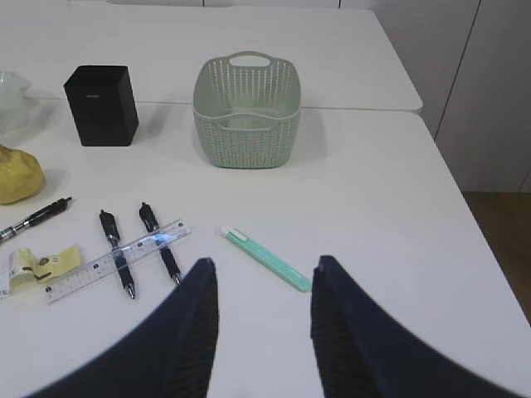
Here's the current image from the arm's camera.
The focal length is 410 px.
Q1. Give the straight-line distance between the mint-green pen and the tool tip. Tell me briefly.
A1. That's about 0.360 m.

